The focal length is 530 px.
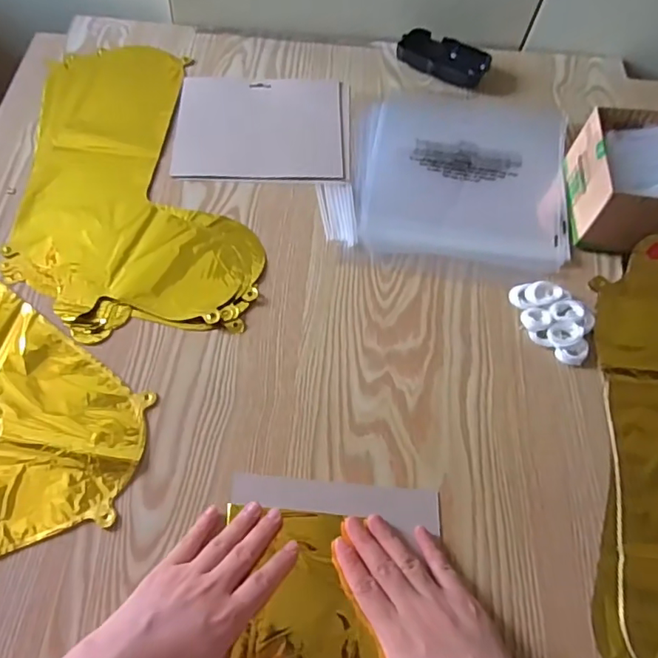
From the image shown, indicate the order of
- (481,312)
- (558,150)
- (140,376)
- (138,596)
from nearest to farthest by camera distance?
(138,596) → (140,376) → (481,312) → (558,150)

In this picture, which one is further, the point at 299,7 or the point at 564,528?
the point at 299,7

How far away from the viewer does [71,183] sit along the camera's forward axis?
0.575m

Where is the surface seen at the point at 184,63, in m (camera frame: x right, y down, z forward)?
(-0.195, -0.344, 0.699)

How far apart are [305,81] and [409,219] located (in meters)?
0.253

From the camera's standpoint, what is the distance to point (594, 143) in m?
0.586

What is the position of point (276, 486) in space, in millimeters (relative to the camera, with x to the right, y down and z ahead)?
(-46, 130, 422)

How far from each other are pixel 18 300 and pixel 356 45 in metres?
0.549

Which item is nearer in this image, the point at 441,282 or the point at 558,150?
the point at 441,282

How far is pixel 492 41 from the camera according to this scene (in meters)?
0.799

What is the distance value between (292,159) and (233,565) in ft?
1.477

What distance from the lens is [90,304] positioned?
0.492 m

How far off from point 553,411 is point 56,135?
615 millimetres

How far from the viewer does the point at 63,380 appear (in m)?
0.448

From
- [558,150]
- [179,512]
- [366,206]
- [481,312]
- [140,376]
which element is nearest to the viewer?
[179,512]

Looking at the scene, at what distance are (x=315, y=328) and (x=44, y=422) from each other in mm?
259

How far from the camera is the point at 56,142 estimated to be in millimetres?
608

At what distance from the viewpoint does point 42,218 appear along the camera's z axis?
0.544 m

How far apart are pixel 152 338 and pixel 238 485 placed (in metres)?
0.164

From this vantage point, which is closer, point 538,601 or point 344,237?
point 538,601

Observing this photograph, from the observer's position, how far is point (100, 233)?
0.540m

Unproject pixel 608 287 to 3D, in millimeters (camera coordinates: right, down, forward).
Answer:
(258, -35, 561)

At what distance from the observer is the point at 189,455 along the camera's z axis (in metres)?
0.428
